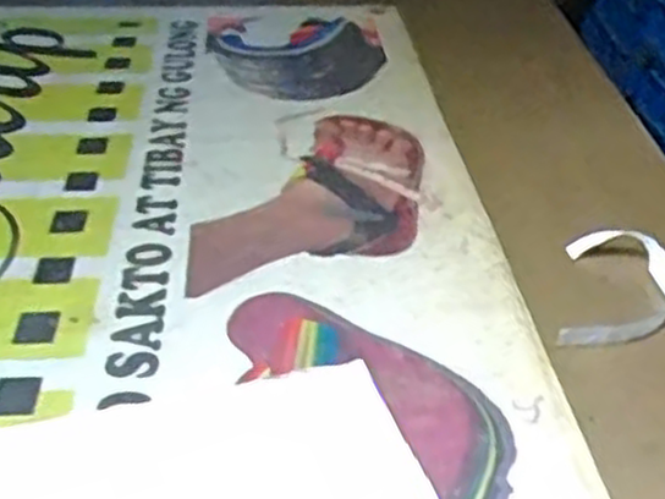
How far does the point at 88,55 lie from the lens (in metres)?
1.029

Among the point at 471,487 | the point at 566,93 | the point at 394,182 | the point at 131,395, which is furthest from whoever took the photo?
the point at 566,93

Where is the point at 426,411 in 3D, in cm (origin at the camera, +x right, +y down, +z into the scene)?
(5.4, 9.4, 54.5)

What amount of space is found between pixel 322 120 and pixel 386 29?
259 mm

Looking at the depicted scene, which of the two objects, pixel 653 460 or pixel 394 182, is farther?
pixel 394 182

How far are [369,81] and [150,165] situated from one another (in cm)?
26.6

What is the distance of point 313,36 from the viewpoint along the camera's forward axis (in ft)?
3.576

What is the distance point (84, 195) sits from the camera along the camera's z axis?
75.2 cm

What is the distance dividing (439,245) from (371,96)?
28.2cm

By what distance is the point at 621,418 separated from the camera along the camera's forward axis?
0.543m

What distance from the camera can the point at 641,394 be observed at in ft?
1.840

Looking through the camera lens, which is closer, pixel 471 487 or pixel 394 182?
pixel 471 487

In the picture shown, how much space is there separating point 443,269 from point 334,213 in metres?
0.112

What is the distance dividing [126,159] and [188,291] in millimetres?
216

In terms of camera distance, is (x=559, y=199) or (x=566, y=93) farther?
(x=566, y=93)

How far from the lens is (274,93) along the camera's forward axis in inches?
37.43

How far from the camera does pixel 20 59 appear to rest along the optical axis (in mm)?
1015

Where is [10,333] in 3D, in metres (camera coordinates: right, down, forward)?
(-0.206, 0.054, 0.598)

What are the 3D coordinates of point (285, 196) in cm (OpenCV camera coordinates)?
(-3.8, -4.3, 75.9)

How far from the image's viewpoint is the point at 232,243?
69.8 centimetres

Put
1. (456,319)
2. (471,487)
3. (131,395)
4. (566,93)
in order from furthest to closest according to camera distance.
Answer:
(566,93) > (456,319) > (131,395) > (471,487)

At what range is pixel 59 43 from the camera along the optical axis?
3.469 ft

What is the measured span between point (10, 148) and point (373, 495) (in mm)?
498
